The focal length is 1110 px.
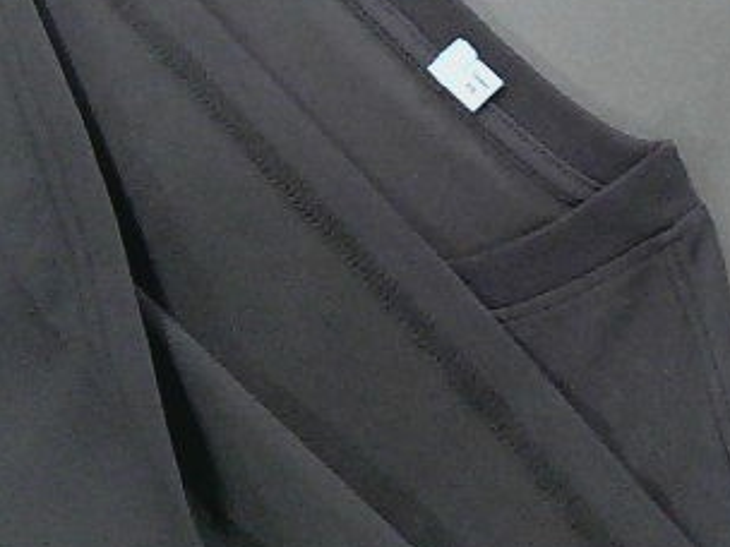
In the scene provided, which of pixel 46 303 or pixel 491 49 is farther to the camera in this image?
pixel 46 303

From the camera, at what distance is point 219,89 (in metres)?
0.34

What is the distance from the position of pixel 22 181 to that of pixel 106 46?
0.05 meters

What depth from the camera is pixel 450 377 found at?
0.31m

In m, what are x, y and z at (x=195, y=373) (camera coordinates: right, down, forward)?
(-0.049, 0.029, 0.333)

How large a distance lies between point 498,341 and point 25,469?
151 mm

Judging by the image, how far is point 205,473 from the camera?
0.33 metres

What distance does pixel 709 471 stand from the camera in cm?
28.7

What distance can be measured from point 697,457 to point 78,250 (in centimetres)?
19.0

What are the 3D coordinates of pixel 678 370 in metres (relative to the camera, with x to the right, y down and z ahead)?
(0.084, 0.026, 0.291)

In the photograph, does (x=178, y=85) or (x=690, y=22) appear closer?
(x=690, y=22)

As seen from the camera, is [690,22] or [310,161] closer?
[690,22]

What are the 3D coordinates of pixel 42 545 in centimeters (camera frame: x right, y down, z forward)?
(-9.6, 8.1, 35.0)

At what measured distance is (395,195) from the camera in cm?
31.9

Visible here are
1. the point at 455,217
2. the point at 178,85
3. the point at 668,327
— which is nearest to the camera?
the point at 668,327

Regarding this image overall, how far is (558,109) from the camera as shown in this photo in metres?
0.30

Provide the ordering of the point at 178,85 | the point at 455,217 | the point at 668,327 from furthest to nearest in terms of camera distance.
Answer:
the point at 178,85 > the point at 455,217 > the point at 668,327

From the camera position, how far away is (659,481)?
29.2 centimetres

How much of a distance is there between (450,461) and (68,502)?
0.388 feet

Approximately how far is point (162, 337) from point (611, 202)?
13.8 cm

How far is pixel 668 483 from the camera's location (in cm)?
29.1

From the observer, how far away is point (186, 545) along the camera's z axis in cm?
33.5
